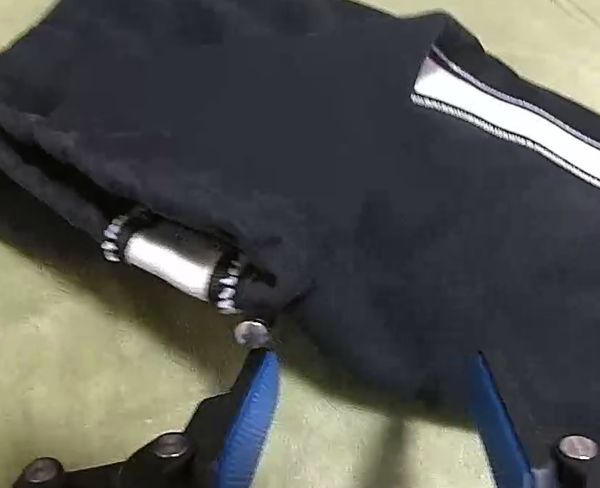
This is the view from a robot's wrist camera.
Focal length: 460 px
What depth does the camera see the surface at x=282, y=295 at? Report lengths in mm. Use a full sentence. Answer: The z-distance from the camera to the surface at x=282, y=295 is 131 mm.
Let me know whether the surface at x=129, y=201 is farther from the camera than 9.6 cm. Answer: Yes
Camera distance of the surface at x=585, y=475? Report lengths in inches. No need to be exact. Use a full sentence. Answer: The depth of the surface at x=585, y=475 is 2 in.
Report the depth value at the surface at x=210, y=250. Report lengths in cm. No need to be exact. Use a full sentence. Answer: The depth of the surface at x=210, y=250 is 13 cm.
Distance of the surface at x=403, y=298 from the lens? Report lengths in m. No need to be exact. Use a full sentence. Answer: The depth of the surface at x=403, y=298 is 0.16 m.
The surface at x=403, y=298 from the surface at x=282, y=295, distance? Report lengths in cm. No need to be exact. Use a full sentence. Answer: The segment joining the surface at x=403, y=298 and the surface at x=282, y=295 has a length of 5 cm.
